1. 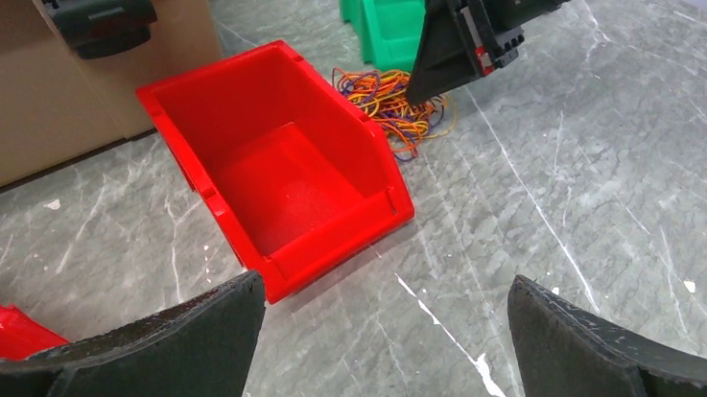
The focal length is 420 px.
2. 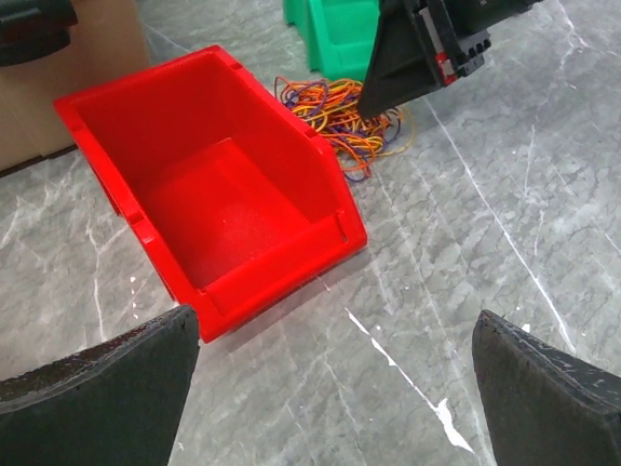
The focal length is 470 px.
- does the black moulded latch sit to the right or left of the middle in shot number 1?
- left
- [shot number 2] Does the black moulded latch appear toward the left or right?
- left
